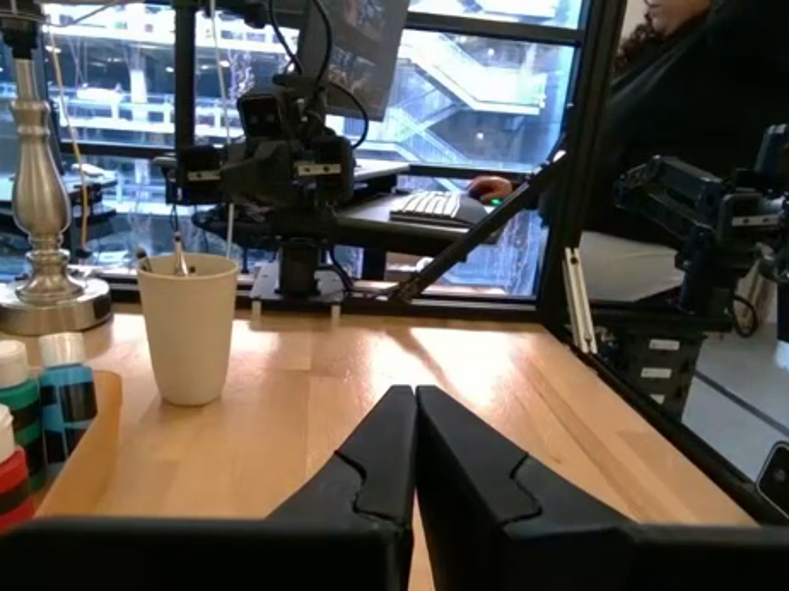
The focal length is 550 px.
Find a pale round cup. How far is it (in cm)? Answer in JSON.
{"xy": [188, 304], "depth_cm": 45.2}
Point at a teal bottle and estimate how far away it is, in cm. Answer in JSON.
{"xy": [5, 383], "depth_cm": 33.8}
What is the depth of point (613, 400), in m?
0.572
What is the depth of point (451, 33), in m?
3.320
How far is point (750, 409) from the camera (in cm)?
255.8
